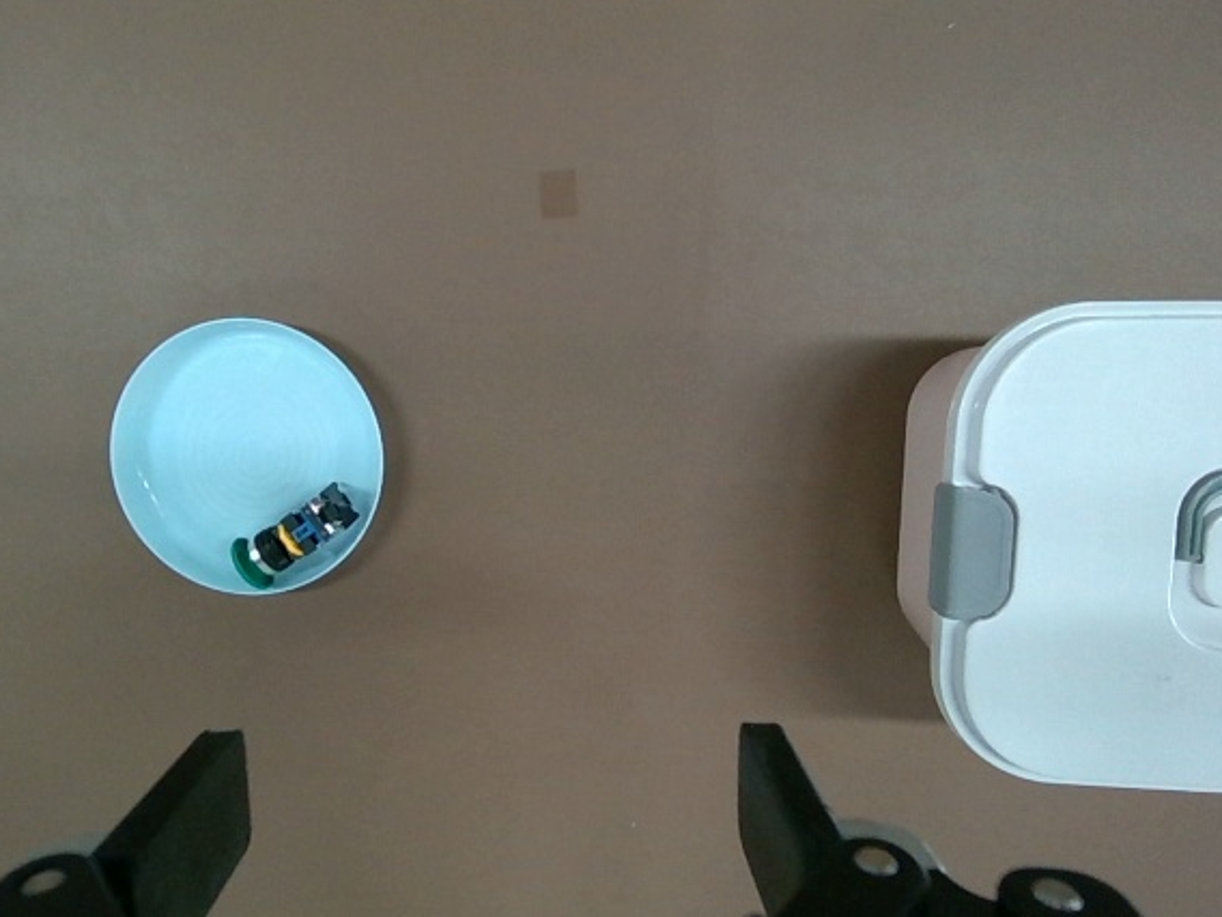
the light-blue plate width estimate	0.184 m
